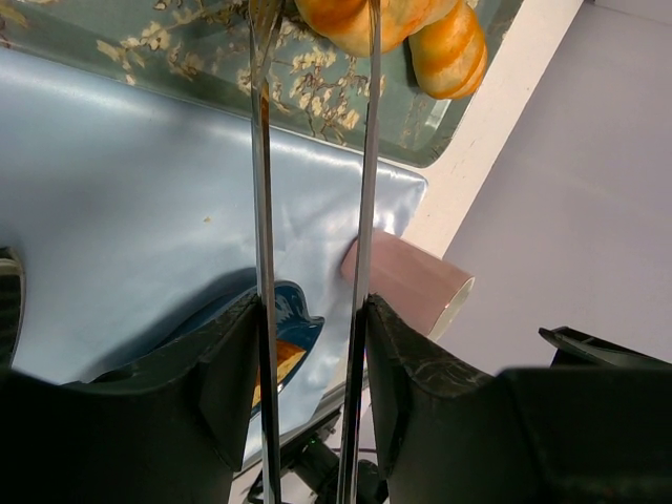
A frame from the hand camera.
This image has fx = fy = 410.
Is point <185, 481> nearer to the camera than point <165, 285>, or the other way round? Point <185, 481> is closer to the camera.
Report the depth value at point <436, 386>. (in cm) Somewhere near 6.6 cm.
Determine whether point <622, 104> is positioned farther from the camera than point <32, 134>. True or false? True.
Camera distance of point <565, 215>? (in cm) That's 69.7 cm.
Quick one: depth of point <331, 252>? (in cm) Depth: 38.1 cm.
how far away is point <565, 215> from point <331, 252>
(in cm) Approximately 51.5 cm.
